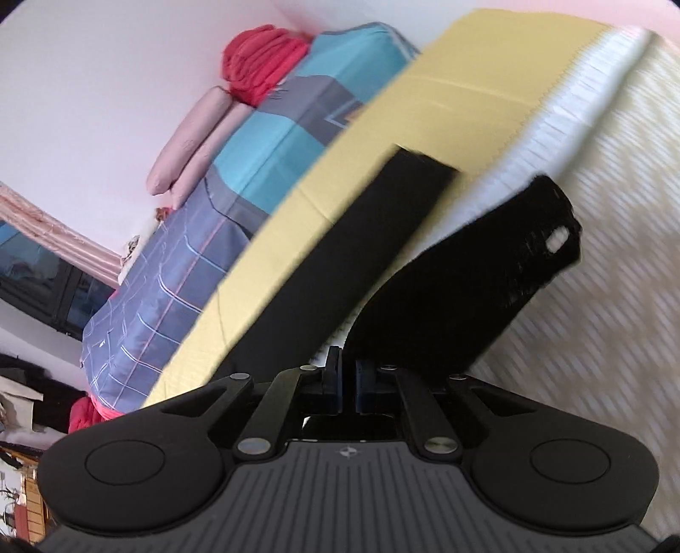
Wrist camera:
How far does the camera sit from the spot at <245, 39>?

92.1 centimetres, roughly.

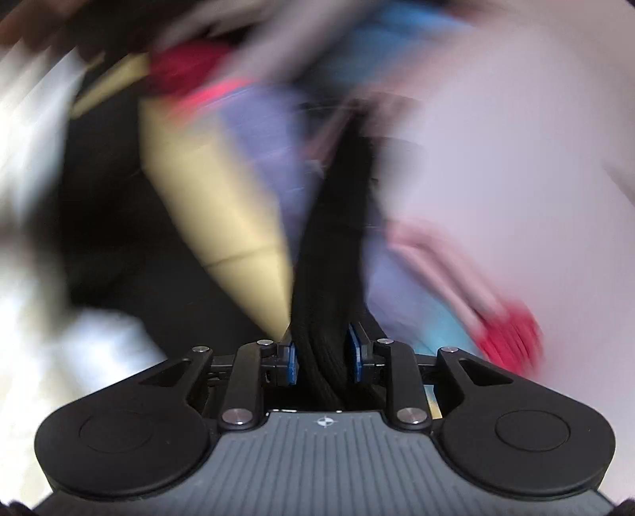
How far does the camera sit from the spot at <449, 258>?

103.5 centimetres, roughly.

